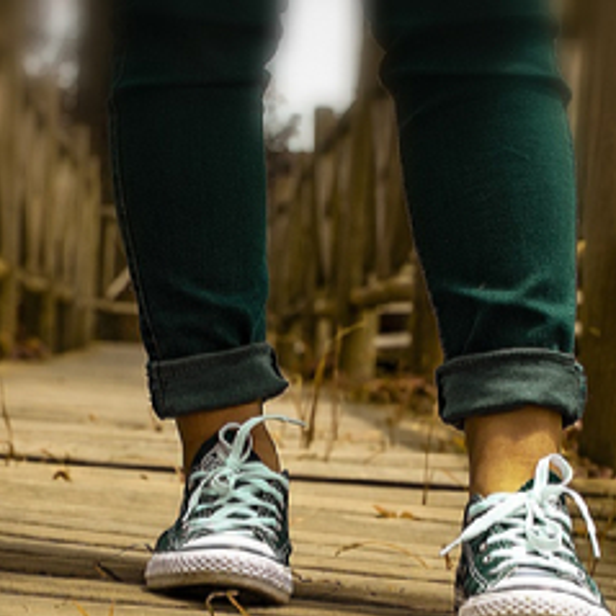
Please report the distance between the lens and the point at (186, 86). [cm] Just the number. 126.6
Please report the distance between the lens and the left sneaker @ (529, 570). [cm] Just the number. 115.1
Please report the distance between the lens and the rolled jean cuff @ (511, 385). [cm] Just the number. 121.2
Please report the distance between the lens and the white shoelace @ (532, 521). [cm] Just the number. 118.8
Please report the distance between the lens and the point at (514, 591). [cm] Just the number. 113.5
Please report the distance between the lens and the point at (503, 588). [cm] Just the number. 114.1
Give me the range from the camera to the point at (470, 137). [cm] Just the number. 121.1
